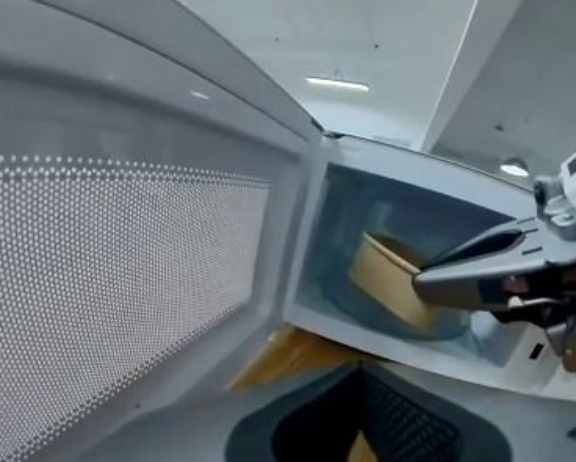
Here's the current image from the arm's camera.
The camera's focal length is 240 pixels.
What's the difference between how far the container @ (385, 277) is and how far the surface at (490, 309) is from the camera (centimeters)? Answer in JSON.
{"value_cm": 7.9}
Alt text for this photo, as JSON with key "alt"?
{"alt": "A robot gripper holds a tan container inside an open microwave."}
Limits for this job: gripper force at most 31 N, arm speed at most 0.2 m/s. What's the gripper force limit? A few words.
At most 31 N
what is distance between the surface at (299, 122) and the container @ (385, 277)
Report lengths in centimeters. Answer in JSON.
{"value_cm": 14.9}
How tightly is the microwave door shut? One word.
Open
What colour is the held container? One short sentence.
The container is tan.
